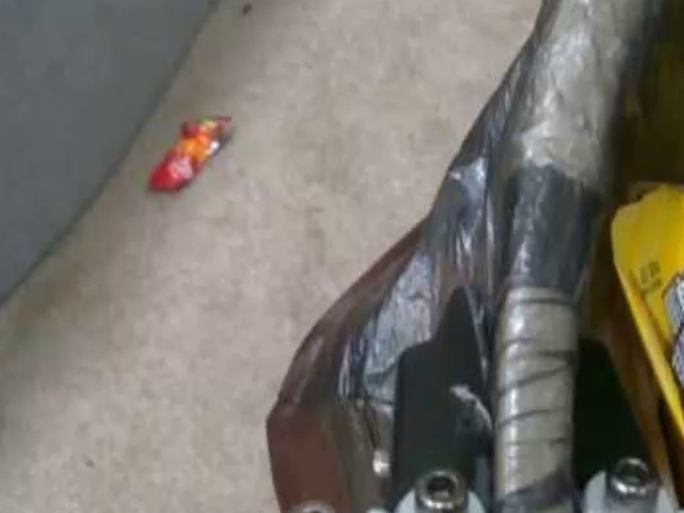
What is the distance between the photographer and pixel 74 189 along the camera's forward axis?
1.807ft

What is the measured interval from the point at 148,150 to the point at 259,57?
0.137 meters

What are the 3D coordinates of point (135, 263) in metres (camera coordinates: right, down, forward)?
(-0.166, 0.006, 0.535)

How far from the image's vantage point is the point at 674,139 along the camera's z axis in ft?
0.665

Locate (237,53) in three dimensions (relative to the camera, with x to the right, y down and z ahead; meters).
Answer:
(-0.102, -0.152, 0.670)

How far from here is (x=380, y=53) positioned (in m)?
0.654

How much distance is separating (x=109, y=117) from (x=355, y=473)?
48.3cm

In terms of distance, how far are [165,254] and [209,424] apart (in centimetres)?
13.4

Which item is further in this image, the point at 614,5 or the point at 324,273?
the point at 324,273

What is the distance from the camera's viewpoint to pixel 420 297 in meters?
0.141

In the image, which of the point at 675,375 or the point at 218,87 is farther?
the point at 218,87

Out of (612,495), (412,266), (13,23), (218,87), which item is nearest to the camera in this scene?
(612,495)

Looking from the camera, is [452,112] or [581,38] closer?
[581,38]

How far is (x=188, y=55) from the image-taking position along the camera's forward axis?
2.208ft

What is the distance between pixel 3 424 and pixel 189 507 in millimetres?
150

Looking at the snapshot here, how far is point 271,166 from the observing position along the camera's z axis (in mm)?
582

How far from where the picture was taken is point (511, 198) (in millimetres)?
103

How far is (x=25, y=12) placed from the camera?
474 millimetres

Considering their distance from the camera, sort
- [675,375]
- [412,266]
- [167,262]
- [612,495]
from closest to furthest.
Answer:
1. [612,495]
2. [412,266]
3. [675,375]
4. [167,262]

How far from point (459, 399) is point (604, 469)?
26mm

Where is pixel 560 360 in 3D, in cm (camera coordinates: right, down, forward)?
(3.4, 1.2, 9.4)

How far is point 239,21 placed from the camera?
699 mm

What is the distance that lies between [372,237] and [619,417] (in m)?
0.421
